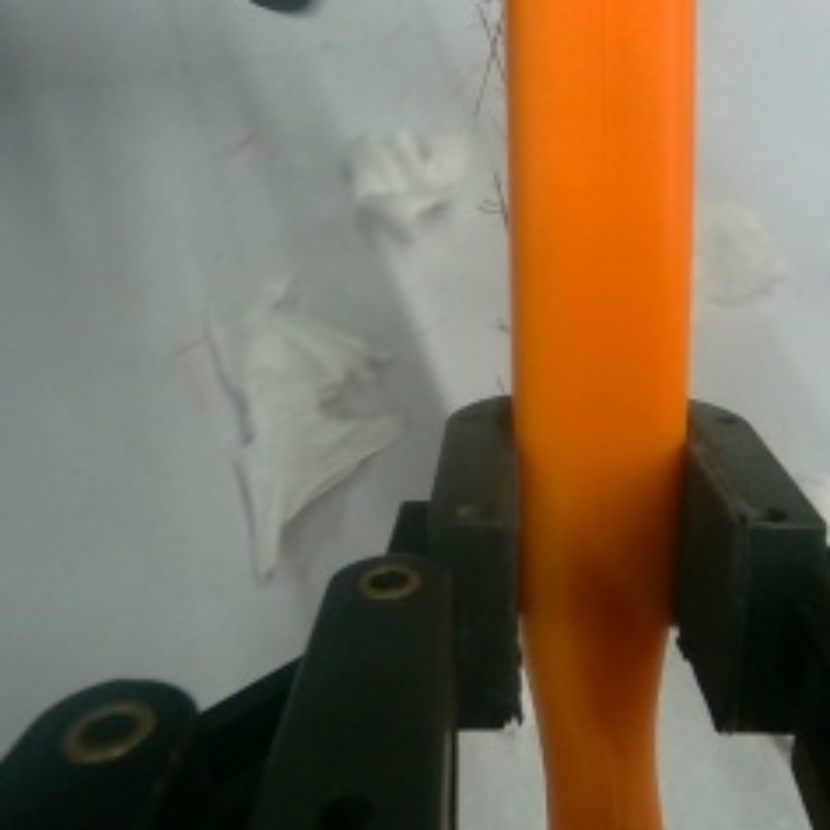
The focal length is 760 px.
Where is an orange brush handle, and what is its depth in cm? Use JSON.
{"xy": [600, 50], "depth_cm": 8.3}
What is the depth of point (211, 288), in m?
0.232
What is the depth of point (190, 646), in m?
0.189
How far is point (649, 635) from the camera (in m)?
0.096
